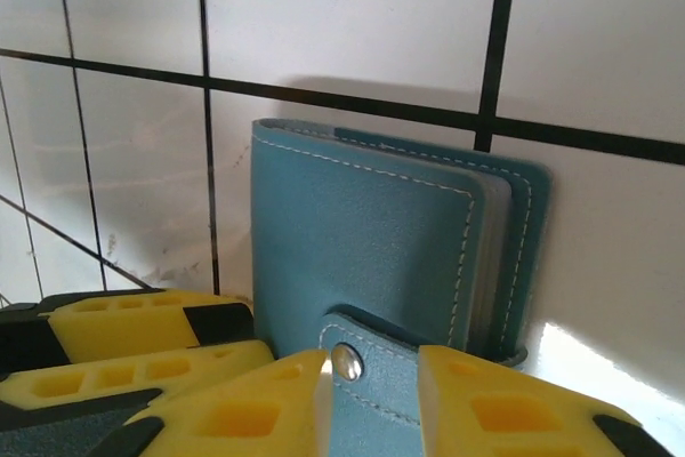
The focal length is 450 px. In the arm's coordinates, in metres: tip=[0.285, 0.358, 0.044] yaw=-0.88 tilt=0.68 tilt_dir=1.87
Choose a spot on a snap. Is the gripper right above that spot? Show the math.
Snap: pixel (348, 361)
Spot straight below the gripper: (394, 354)
Offset right in the image ≈ -0.014 m
Offset up in the image ≈ -0.007 m
Image right, in the arm's axes = (cos(yaw), sin(yaw)) = (cos(-0.88), sin(-0.88)) = (0.637, -0.771)
Image up, in the arm's axes = (-sin(yaw), cos(yaw)) = (0.771, 0.637)
Move = offset right * image right + offset up * image up = -0.014 * (0.637, -0.771) + (-0.007) * (0.771, 0.637) = (-0.014, 0.006) m
Target = tip + move = (0.285, 0.358) + (-0.014, 0.006) = (0.271, 0.364) m
Distance to move = sqrt((-0.014)^2 + 0.006^2) = 0.015 m
Lined up (within 0.02 m)? 0.015 < 0.02, so yes
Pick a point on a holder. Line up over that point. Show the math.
Holder: pixel (365, 234)
Spot straight below the gripper: (394, 354)
Offset right in the image ≈ -0.009 m
Offset up in the image ≈ 0.025 m
Image right, in the arm's axes = (cos(yaw), sin(yaw)) = (cos(-0.88), sin(-0.88)) = (0.637, -0.771)
Image up, in the arm's axes = (-sin(yaw), cos(yaw)) = (0.771, 0.637)
Move = offset right * image right + offset up * image up = -0.009 * (0.637, -0.771) + 0.025 * (0.771, 0.637) = (0.014, 0.023) m
Target = tip + move = (0.285, 0.358) + (0.014, 0.023) = (0.299, 0.381) m
Distance to move = sqrt(0.014^2 + 0.023^2) = 0.027 m
Lined up to begin with (within 0.02 m)? 0.027 >= 0.02, so no
